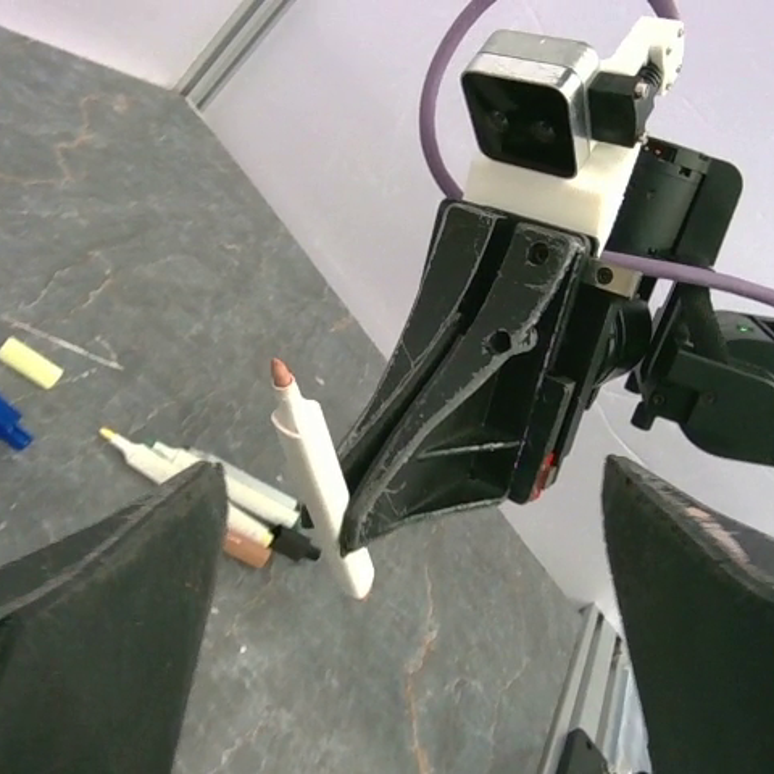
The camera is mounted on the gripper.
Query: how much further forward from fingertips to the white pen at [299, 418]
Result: Approximately 2.5 centimeters
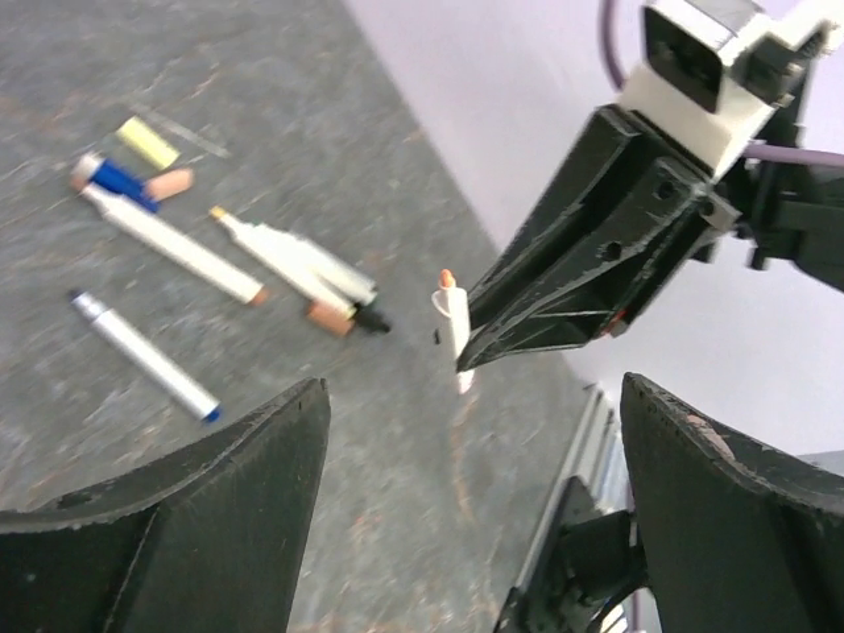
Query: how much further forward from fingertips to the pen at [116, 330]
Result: Approximately 8.4 centimeters
